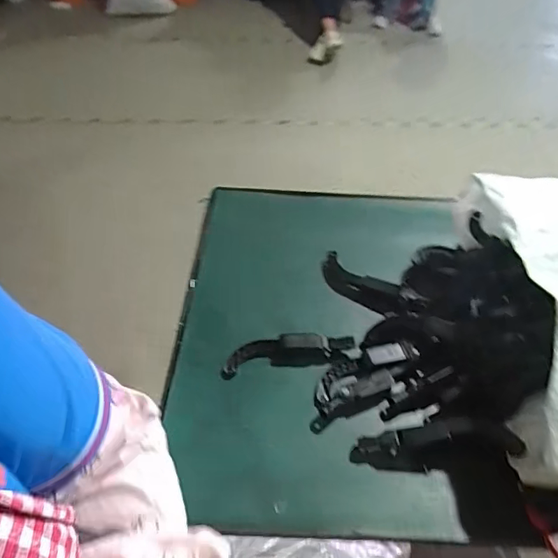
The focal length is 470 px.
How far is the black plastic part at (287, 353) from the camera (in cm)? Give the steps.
Opposite edges: (225, 361), (354, 341)
Real size ≈ 18.3 cm
Size in the image = √((354 − 225)² + (361 − 341)²) = 131 px
Distance from the camera = focal length × real size ÷ size in the image = 470 × 18.3 ÷ 131 = 65.7 cm
